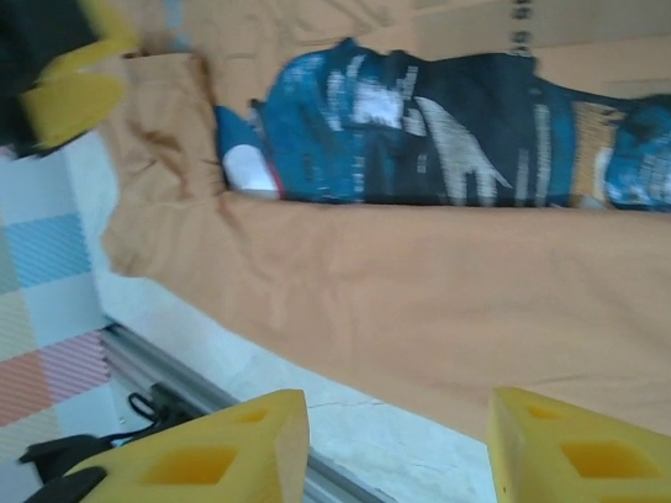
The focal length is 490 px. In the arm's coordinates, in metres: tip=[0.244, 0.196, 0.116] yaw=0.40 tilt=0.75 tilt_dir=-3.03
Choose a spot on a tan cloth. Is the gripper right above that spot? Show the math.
Tan cloth: pixel (646, 321)
Going straight down, the gripper lands at: (599, 269)
Offset right in the image ≈ 0.018 m
Offset up in the image ≈ -0.015 m
Image right, in the arm's axes = (cos(yaw), sin(yaw)) = (cos(0.40), sin(0.40)) = (0.921, 0.389)
Image up, in the arm's axes = (-sin(yaw), cos(yaw)) = (-0.389, 0.921)
Move = offset right · image right + offset up · image up = 0.018 · (0.921, 0.389) + (-0.015) · (-0.389, 0.921) = (0.022, -0.007) m
Goal = tip + move = (0.244, 0.196) + (0.022, -0.007) = (0.266, 0.189) m
Distance to move = √(0.022² + (-0.007)²) = 0.023 m
Lined up (within 0.02 m)? 0.023 ≥ 0.02, so no
